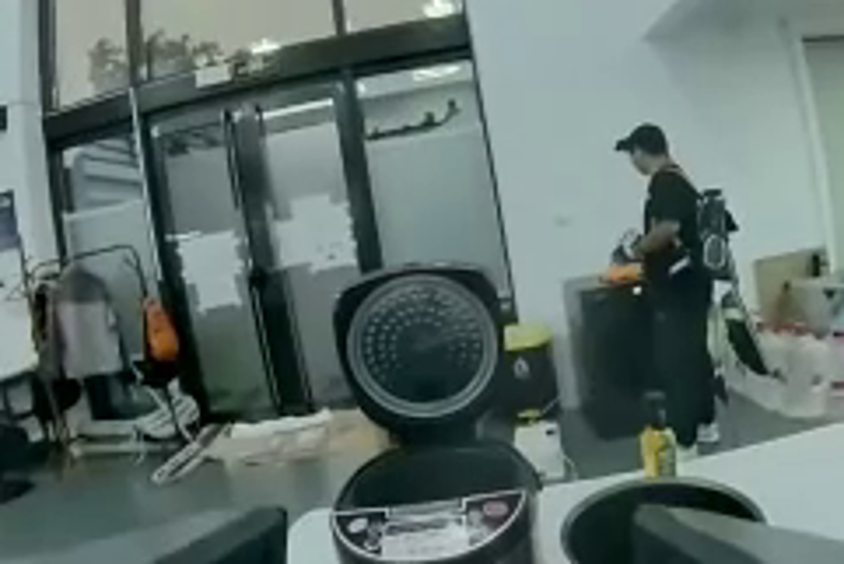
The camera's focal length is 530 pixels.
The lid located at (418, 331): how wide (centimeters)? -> 24.6 centimeters
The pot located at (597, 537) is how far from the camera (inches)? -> 24.9 inches
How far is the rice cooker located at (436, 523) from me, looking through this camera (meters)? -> 0.518 meters
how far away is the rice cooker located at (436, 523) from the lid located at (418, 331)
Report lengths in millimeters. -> 339 millimeters
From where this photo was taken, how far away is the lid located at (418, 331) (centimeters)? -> 81.4 centimeters
